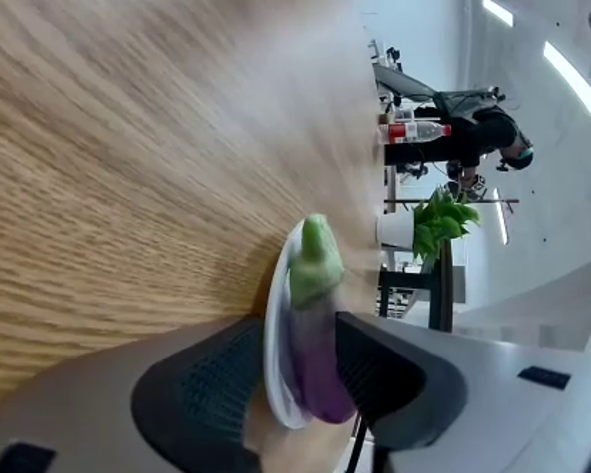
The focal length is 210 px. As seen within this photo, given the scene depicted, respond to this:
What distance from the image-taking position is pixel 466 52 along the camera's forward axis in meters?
2.94

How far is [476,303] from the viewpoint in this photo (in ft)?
12.25

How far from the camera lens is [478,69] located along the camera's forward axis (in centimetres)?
310.8

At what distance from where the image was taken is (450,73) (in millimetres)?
3569

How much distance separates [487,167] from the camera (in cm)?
385.8

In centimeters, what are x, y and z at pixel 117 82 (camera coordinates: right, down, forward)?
(-5.0, -4.1, 4.1)

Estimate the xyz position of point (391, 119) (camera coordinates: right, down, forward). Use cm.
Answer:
(30.8, -37.0, 58.9)

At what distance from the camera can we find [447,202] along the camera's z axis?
44.4cm

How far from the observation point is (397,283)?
2.402ft

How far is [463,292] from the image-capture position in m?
3.94

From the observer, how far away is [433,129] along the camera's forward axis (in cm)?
48.9

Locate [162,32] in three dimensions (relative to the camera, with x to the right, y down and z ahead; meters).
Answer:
(-0.046, -0.066, 0.047)
